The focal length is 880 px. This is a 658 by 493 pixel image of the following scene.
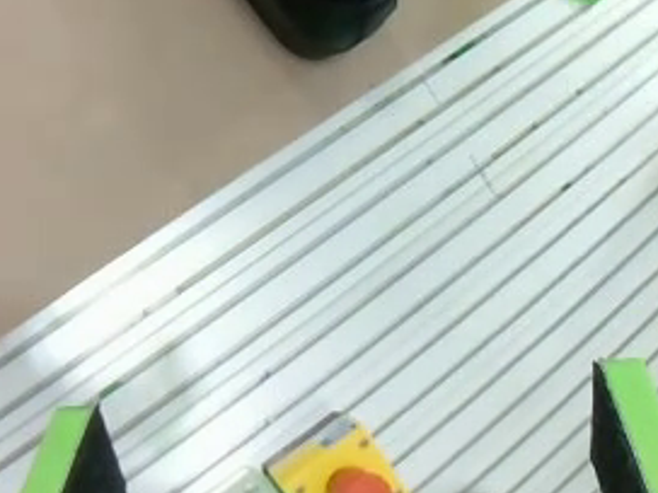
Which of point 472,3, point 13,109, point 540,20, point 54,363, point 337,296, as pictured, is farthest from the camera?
point 540,20

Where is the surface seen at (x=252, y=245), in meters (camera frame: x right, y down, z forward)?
(-0.057, 0.000, 0.663)

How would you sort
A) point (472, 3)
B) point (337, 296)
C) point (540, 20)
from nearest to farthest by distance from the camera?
point (472, 3) < point (337, 296) < point (540, 20)

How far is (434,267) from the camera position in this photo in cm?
71.0

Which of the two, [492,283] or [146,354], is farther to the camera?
[492,283]

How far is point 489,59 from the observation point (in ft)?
2.400

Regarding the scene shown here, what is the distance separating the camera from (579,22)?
0.762 metres

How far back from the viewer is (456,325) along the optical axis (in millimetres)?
715

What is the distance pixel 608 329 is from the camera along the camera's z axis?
763 mm

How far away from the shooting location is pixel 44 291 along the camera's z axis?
48.1cm

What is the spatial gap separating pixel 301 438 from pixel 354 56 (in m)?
0.299

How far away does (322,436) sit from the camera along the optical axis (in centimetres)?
63.9

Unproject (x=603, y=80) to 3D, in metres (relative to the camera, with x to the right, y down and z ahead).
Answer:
(0.252, -0.149, 0.769)

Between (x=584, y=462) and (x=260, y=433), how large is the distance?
0.980ft

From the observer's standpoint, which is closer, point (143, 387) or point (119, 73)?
point (119, 73)

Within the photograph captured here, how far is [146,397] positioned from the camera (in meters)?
0.635

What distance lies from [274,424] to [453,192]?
0.777 feet

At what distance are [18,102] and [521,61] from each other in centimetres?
44.3

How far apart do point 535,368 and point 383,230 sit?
0.184 metres

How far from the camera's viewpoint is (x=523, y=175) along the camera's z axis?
0.739 metres

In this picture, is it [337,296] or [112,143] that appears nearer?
[112,143]

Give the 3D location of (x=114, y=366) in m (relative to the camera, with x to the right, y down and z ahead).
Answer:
(-0.156, 0.089, 0.628)

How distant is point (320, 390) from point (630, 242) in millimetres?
318
